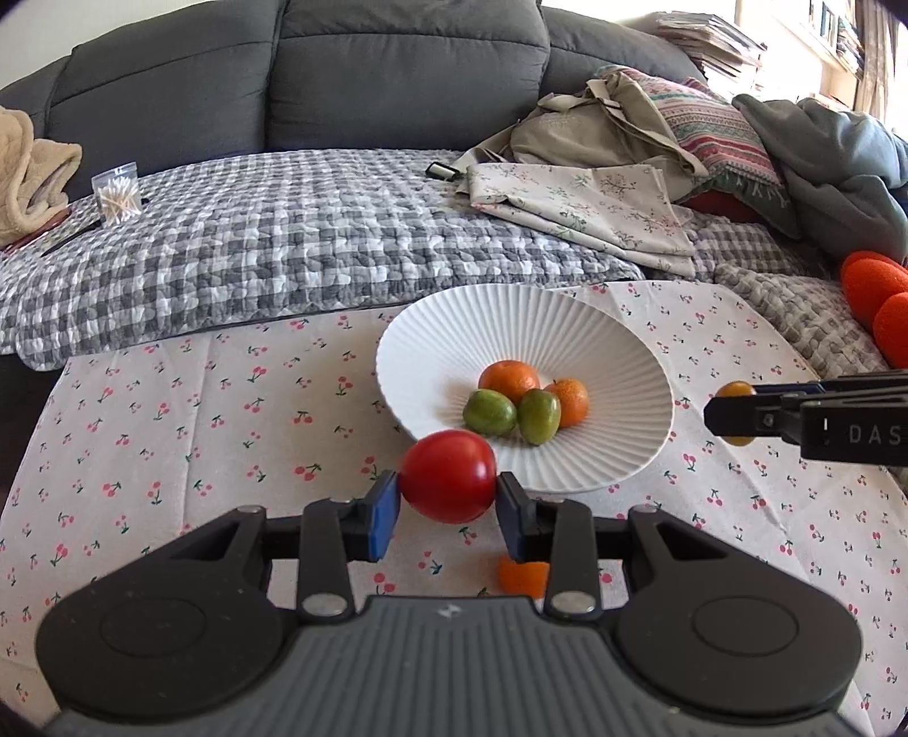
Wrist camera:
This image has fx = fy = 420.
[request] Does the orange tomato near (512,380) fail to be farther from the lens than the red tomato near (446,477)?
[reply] no
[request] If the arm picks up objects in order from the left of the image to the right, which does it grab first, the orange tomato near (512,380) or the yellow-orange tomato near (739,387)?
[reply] the orange tomato
